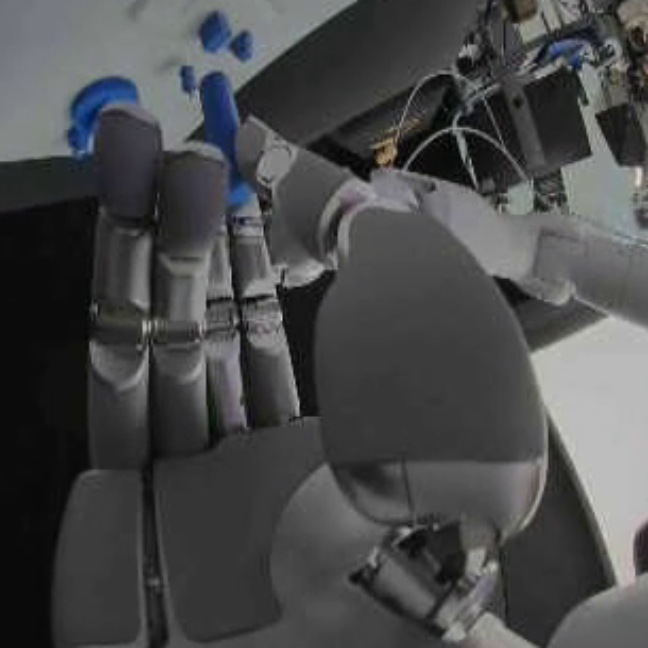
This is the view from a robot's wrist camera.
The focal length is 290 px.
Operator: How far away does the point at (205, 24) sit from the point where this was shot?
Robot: Somewhere near 14.5 cm.
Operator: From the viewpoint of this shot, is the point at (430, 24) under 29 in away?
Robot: yes
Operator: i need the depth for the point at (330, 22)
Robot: Roughly 22.9 cm.
